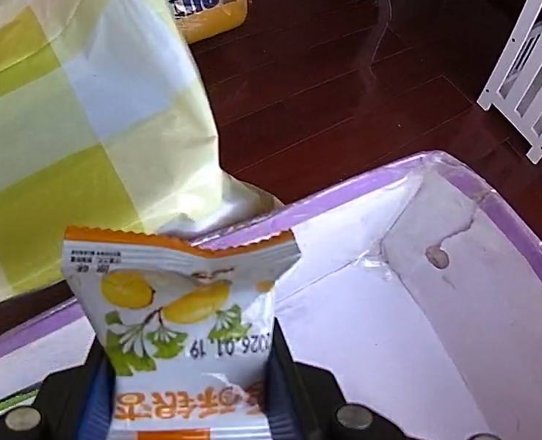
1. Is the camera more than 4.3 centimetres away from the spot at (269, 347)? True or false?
True.
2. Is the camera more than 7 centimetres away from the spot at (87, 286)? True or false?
True.
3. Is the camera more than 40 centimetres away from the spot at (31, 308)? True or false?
False.
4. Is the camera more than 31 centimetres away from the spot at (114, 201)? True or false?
False.
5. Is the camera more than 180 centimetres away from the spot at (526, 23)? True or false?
False.
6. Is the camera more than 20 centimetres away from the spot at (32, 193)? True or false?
False.
